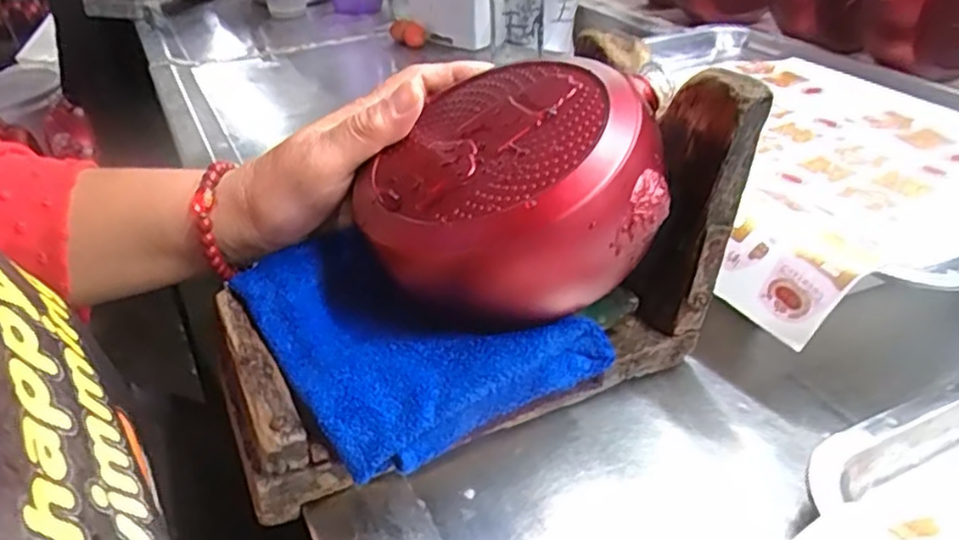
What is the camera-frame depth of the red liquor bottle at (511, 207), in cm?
31.8
